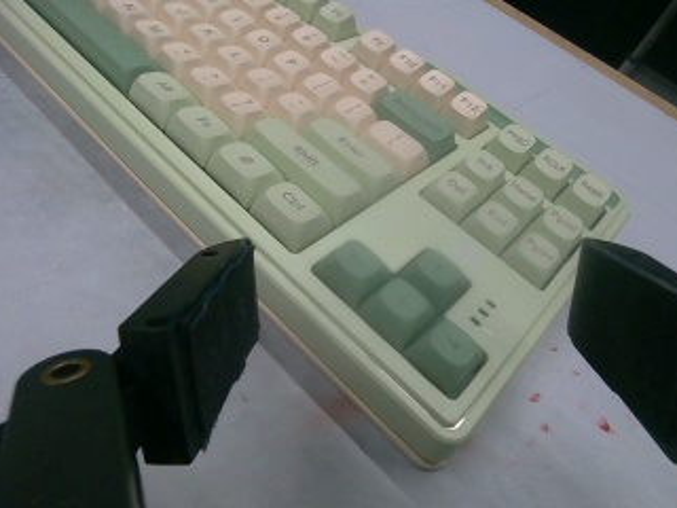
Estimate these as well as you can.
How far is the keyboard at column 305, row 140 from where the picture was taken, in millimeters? 176 millimeters
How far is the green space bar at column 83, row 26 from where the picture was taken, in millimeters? 179 millimeters
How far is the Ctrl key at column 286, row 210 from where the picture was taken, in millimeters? 147 millimeters
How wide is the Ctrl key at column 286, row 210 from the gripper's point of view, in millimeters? 22 millimeters
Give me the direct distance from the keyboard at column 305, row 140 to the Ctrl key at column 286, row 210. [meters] 0.041 meters
